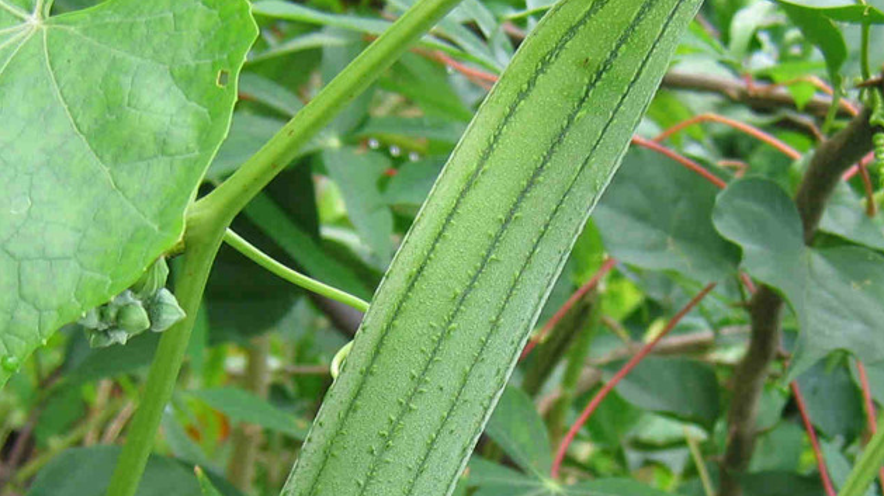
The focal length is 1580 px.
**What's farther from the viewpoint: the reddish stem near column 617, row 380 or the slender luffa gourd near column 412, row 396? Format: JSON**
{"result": "reddish stem"}

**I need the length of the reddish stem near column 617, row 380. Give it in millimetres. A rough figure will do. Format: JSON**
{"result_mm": 106}

